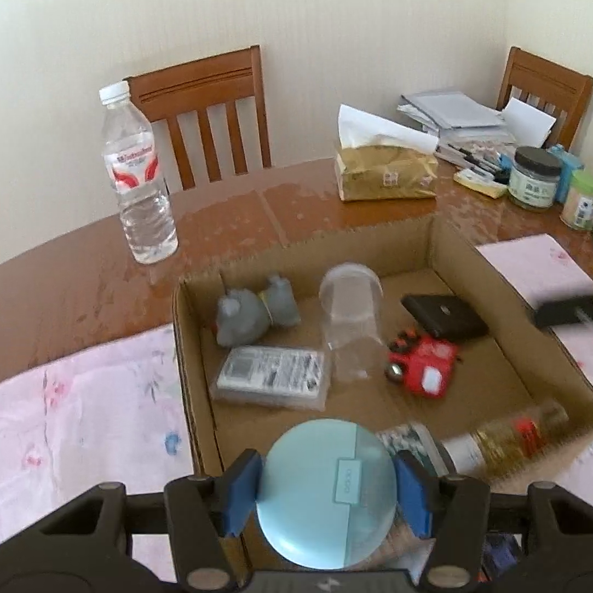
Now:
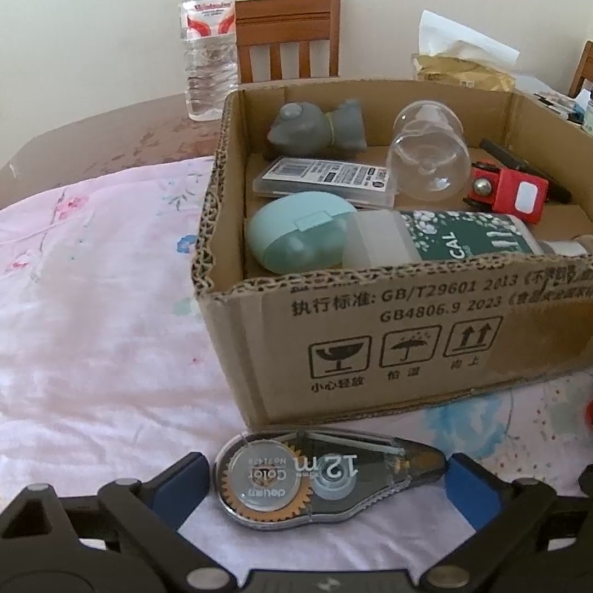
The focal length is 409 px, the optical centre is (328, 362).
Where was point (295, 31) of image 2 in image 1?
[220, 92]
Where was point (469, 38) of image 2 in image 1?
[388, 130]
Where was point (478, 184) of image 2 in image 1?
[393, 369]
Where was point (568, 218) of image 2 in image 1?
[483, 359]
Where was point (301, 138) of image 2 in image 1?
[244, 336]
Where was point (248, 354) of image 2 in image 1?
out of view
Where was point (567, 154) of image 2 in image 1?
[482, 287]
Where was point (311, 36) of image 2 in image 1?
[236, 95]
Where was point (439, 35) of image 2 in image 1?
[359, 129]
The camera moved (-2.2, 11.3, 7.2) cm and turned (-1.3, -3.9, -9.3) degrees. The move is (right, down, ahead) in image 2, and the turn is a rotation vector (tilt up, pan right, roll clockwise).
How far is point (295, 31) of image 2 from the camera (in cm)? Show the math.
Match in image 1: (220, 92)
Lens distortion: too large to triangulate
Depth ≈ 84.5 cm
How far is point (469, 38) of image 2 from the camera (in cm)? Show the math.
Match in image 1: (388, 130)
Lens distortion: too large to triangulate
Depth ≈ 35.0 cm
